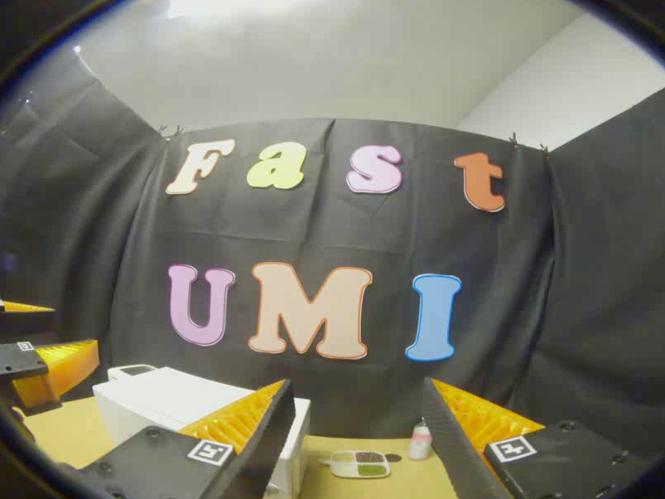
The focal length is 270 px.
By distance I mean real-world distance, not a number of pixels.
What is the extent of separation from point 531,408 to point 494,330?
14.89 inches

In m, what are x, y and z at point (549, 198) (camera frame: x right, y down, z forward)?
(0.867, -0.262, 0.798)

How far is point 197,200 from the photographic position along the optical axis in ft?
3.073

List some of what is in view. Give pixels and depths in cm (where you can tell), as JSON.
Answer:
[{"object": "small bottle", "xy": [421, 441], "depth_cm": 52.2}, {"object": "microwave oven", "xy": [175, 402]}]

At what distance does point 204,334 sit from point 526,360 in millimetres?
1131

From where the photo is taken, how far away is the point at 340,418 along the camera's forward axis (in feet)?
2.261

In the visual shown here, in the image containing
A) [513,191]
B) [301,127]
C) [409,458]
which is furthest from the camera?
[301,127]

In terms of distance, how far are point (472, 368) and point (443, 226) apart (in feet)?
1.778

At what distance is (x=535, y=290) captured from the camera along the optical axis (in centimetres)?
72.1

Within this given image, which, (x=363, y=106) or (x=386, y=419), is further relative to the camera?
(x=363, y=106)

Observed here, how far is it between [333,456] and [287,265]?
0.684 meters

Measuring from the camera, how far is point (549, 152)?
81.0 cm

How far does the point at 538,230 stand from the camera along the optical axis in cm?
75.6

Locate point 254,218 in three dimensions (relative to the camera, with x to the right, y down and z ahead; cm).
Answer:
(-27.2, -12.5, 89.7)

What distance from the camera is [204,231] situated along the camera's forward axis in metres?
0.896

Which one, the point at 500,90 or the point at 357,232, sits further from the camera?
the point at 500,90

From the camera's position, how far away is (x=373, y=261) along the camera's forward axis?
0.820 metres

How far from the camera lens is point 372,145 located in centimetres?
96.0
